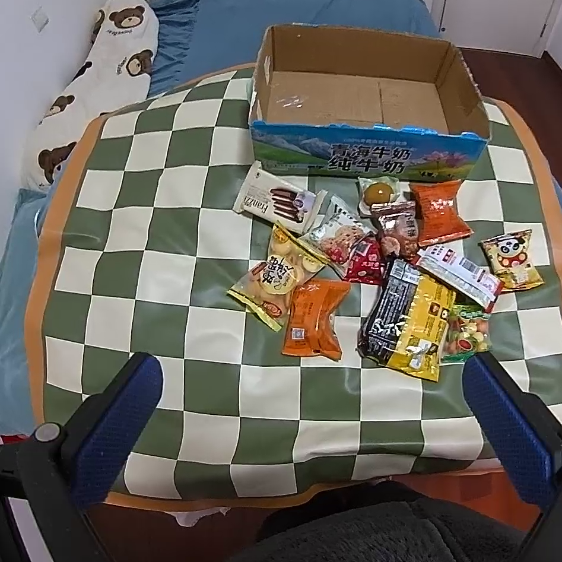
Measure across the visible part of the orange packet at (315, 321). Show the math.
Physical span ≈ 9.5 cm
Endpoints: (311, 356), (321, 278)
Span in the image = √((321 - 311)² + (356 - 278)²) = 79 px
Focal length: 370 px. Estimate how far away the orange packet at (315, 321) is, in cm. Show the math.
Depth = focal length × physical span / span in the image = 370 × 9.5 / 79 = 44.5 cm
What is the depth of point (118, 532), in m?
0.809
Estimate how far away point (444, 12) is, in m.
1.635
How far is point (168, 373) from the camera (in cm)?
40.2
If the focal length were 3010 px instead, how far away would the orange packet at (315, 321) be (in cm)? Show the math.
Depth = focal length × physical span / span in the image = 3010 × 9.5 / 79 = 362.0 cm
